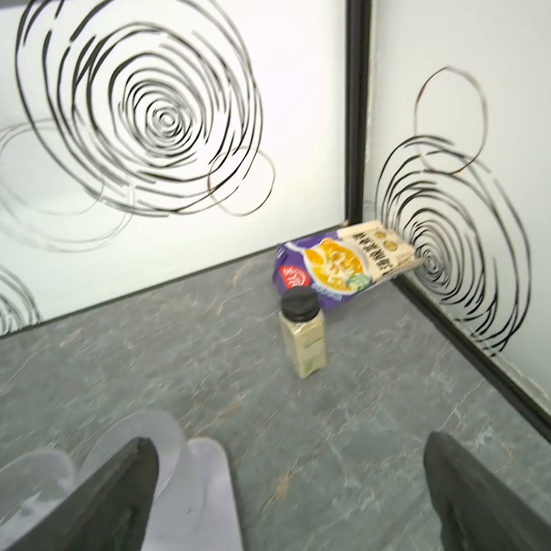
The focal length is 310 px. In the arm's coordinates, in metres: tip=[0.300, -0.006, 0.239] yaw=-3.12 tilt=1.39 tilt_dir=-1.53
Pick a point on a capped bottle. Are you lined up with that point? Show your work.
Capped bottle: at (302, 341)
Going straight down, the gripper lands: below the image
Offset right in the image ≈ -0.005 m
Offset up in the image ≈ 0.181 m
Image right, in the arm's axes = (cos(yaw), sin(yaw)) = (cos(-3.12), sin(-3.12)) = (-1.000, -0.022)
Image up, in the arm's axes = (-sin(yaw), cos(yaw)) = (0.022, -1.000)
Move = offset right × image right + offset up × image up = -0.005 × (-1.000, -0.022) + 0.181 × (0.022, -1.000) = (0.009, -0.181) m
Goal = tip + move = (0.300, -0.006) + (0.009, -0.181) = (0.309, -0.187) m
Distance to move = √(0.009² + (-0.181)²) = 0.181 m
Lined up (within 0.02 m)? 0.181 ≥ 0.02, so no
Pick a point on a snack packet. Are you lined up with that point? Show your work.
Snack packet: at (345, 262)
Going straight down, the gripper lands: below the image
Offset right in the image ≈ 0.070 m
Offset up in the image ≈ 0.370 m
Image right, in the arm's axes = (cos(yaw), sin(yaw)) = (cos(-3.12), sin(-3.12)) = (-1.000, -0.022)
Image up, in the arm's axes = (-sin(yaw), cos(yaw)) = (0.022, -1.000)
Move = offset right × image right + offset up × image up = 0.070 × (-1.000, -0.022) + 0.370 × (0.022, -1.000) = (-0.062, -0.372) m
Goal = tip + move = (0.300, -0.006) + (-0.062, -0.372) = (0.238, -0.378) m
Distance to move = √((-0.062)² + (-0.372)²) = 0.377 m
Lined up (within 0.02 m)? 0.377 ≥ 0.02, so no
